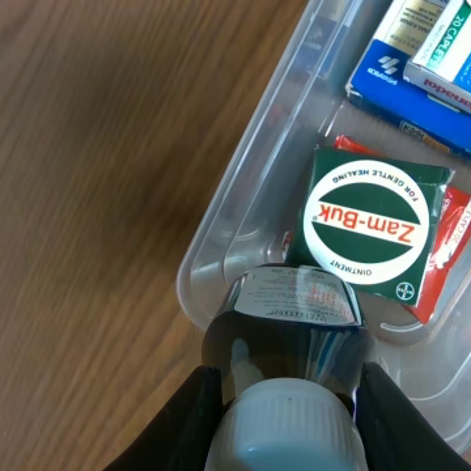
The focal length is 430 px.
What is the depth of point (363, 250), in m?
0.190
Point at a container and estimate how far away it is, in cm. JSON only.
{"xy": [452, 360], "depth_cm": 24.8}
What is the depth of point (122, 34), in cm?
29.4
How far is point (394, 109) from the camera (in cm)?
22.5
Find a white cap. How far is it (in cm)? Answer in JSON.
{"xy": [287, 427], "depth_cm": 7.3}
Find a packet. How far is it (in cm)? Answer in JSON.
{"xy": [463, 208], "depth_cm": 20.9}
